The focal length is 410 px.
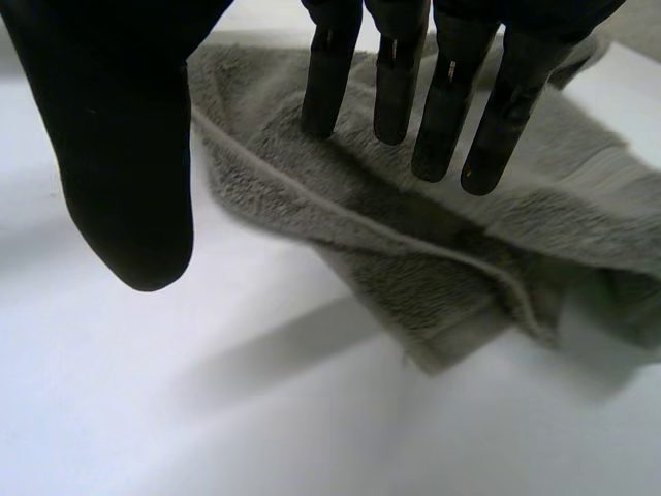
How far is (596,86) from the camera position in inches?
20.20

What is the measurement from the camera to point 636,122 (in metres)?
0.456

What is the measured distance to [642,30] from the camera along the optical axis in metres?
0.600

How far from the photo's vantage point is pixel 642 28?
0.600 metres
